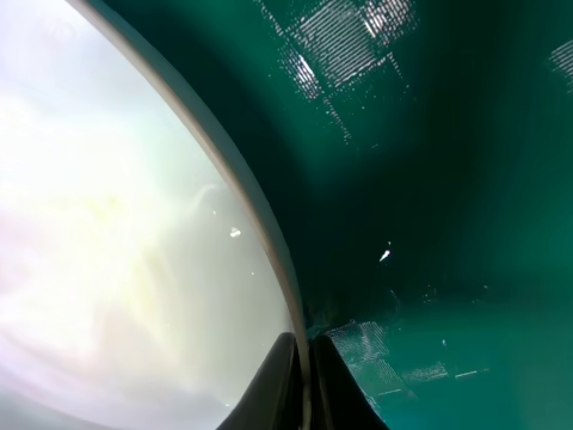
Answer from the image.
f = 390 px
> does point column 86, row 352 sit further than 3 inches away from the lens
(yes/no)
yes
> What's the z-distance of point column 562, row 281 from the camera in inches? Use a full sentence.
Measured from the camera, point column 562, row 281 is 3.3 inches away.
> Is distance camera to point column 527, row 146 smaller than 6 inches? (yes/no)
yes
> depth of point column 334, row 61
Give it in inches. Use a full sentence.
From where the picture was taken, point column 334, row 61 is about 2.9 inches away.
